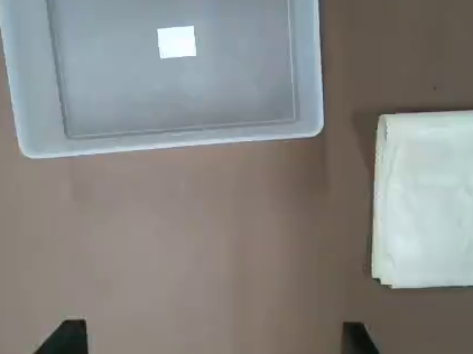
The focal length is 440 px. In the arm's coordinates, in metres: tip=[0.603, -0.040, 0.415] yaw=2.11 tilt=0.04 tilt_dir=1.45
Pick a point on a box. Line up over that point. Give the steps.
Box: pixel (165, 140)
Spot straight below the gripper: (229, 178)
Gap right in the picture ≈ -0.070 m
Gap up in the picture ≈ 0.053 m
Picture right, in the arm's axes = (cos(yaw), sin(yaw)) = (cos(2.11), sin(2.11)) = (-0.513, 0.858)
Picture up, in the arm's axes = (-sin(yaw), cos(yaw)) = (-0.858, -0.513)
Move = gap right × picture right + gap up × picture up = -0.070 × (-0.513, 0.858) + 0.053 × (-0.858, -0.513) = (-0.010, -0.087) m
New position = tip + move = (0.603, -0.040) + (-0.010, -0.087) = (0.593, -0.127) m
Distance to move = √((-0.010)² + (-0.087)²) = 0.088 m
Lined up already (within 0.02 m)? 0.088 ≥ 0.02, so no
